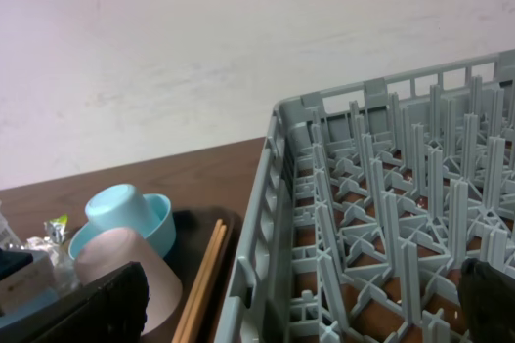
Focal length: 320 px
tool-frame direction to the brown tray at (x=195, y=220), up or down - Down
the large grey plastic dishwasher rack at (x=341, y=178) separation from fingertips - 33 centimeters
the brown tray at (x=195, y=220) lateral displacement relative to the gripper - Left: 14 centimeters
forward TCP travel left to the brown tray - 30 centimeters
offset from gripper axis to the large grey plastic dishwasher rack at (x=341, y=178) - Right: 6 centimeters; down: 11 centimeters
